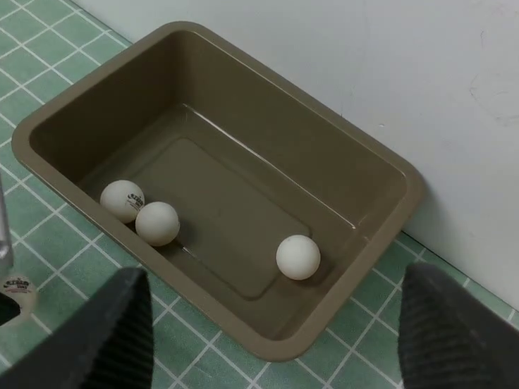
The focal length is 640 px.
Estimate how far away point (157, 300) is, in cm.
56.2
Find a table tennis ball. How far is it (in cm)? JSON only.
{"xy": [297, 257], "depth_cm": 56.5}
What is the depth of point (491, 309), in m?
0.602
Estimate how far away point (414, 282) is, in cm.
10.9
